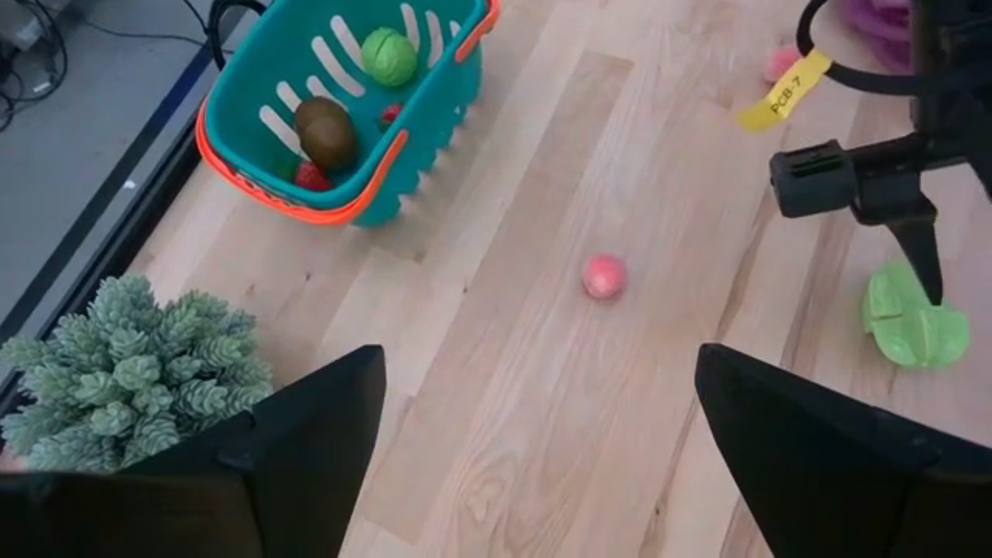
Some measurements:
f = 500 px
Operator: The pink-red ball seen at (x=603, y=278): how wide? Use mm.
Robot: 33 mm or so.
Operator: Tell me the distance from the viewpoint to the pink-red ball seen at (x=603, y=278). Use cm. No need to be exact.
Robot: 37 cm, roughly.
